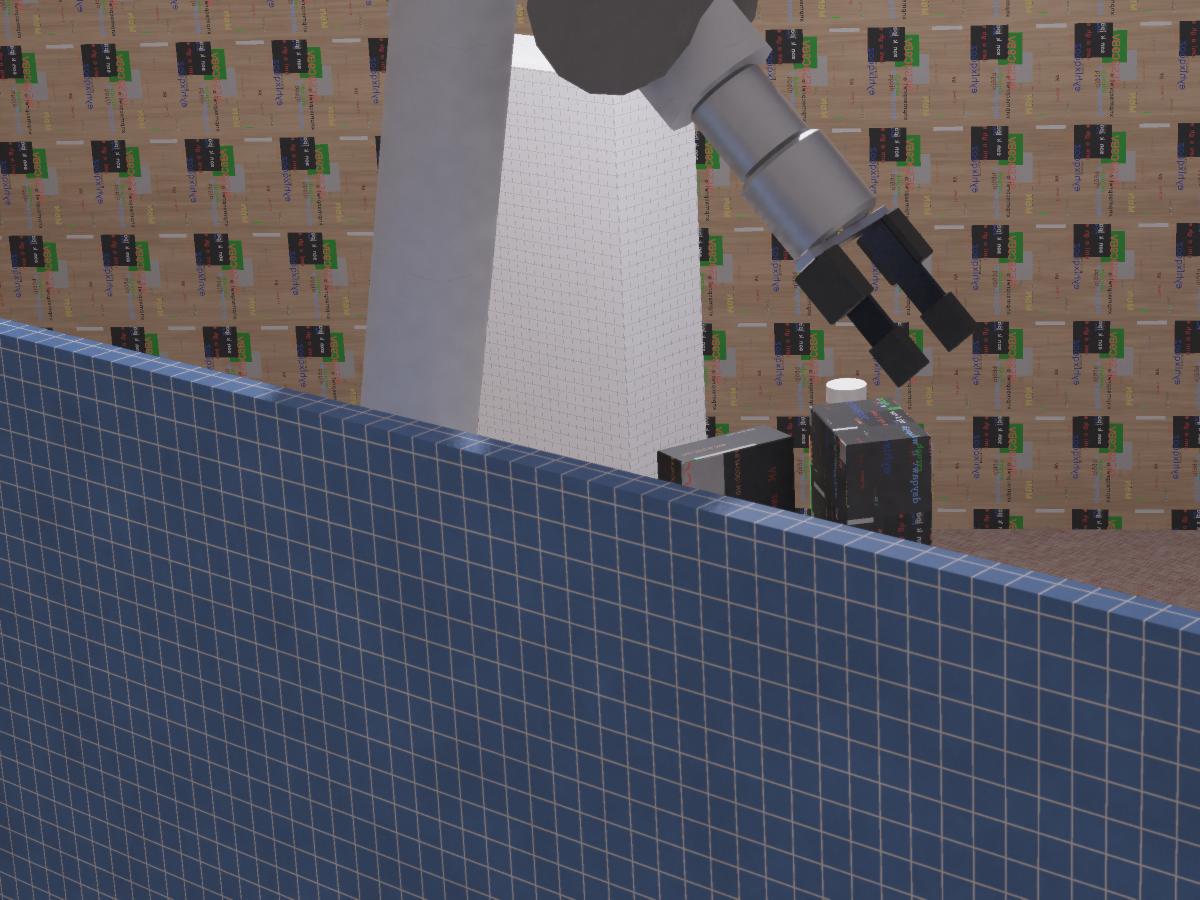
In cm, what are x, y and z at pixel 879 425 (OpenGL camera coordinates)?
(19.3, 1.7, -199.4)

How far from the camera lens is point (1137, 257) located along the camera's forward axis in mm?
4379

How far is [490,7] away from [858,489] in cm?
46.8

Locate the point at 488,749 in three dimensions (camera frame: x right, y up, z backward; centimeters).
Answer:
(-5.4, -14.5, -140.2)

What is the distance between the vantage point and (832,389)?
85.03 inches

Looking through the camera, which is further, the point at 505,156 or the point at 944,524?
the point at 944,524

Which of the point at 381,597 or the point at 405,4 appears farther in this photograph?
the point at 405,4

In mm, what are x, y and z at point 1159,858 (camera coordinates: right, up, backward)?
(221, -162, -1144)

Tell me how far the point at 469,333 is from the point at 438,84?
162 millimetres

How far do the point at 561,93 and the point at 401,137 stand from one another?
1.372 metres

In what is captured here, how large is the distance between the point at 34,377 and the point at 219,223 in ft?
9.933

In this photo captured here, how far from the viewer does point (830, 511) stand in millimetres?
2017

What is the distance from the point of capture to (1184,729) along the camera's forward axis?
3.671ft

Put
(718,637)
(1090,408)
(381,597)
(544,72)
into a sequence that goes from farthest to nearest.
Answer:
(1090,408) > (544,72) > (381,597) > (718,637)

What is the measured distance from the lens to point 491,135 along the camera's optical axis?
1724 millimetres

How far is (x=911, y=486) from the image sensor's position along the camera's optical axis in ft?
6.481

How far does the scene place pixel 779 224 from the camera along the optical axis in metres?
1.627

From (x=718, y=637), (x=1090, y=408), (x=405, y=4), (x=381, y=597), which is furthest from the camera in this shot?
(x=1090, y=408)

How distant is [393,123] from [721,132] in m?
0.212

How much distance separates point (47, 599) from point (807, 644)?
1.815ft

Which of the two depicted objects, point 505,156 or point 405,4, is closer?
point 405,4

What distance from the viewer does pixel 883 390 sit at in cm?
450.4

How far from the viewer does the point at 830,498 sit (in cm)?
201.3
